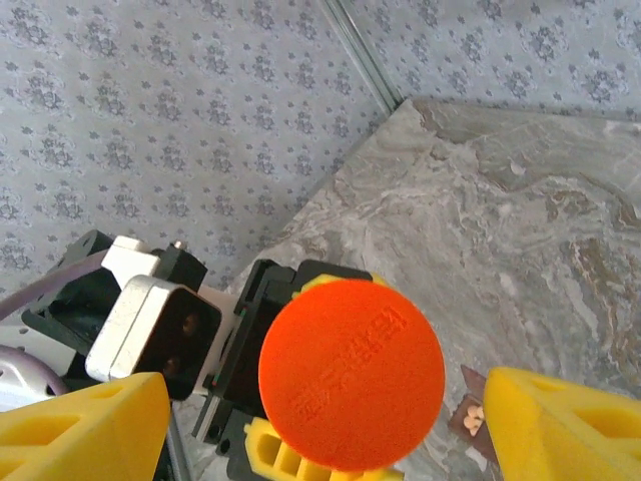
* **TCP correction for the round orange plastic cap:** Right 7 mm, up 0 mm
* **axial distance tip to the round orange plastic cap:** 6 mm
